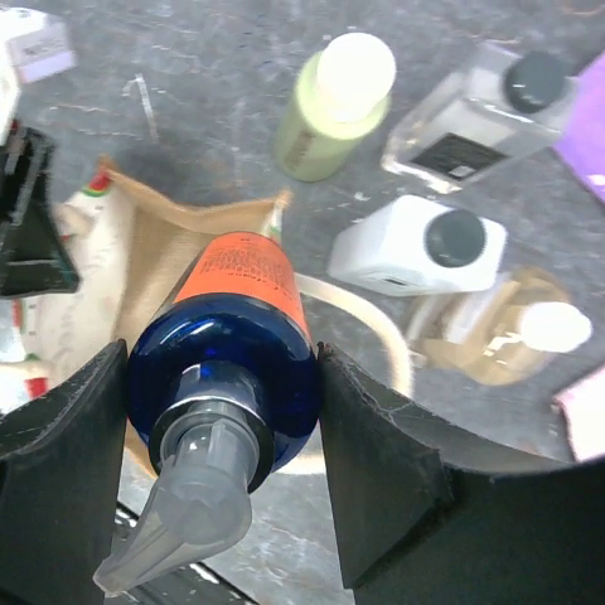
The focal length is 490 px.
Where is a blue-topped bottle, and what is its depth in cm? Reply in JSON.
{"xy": [223, 368], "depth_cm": 12.6}
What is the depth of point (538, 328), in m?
0.300
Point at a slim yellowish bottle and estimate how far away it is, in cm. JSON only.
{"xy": [340, 95], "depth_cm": 32.0}
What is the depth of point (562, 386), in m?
0.481
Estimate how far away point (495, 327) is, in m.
0.327
